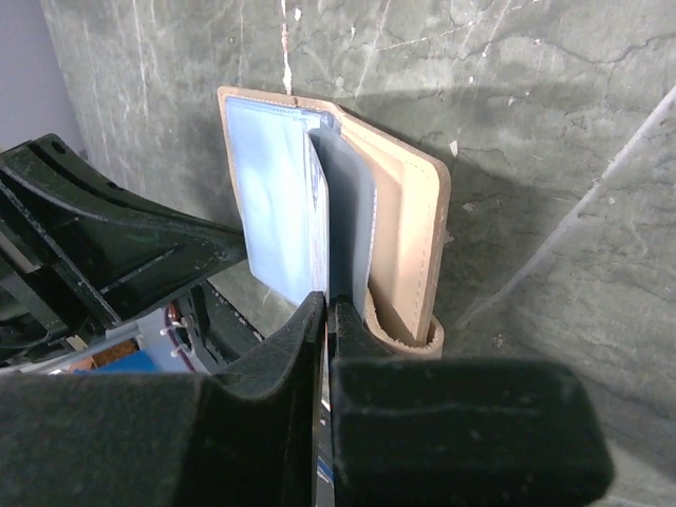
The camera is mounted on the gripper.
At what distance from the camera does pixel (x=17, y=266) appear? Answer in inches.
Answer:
8 inches.
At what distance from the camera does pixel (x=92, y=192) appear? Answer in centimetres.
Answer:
21 centimetres.
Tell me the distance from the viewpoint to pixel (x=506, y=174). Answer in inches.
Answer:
4 inches.
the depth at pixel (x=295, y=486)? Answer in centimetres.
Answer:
7 centimetres.
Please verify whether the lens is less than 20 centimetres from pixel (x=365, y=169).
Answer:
Yes.
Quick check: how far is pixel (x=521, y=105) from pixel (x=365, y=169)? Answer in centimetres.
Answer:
5 centimetres.
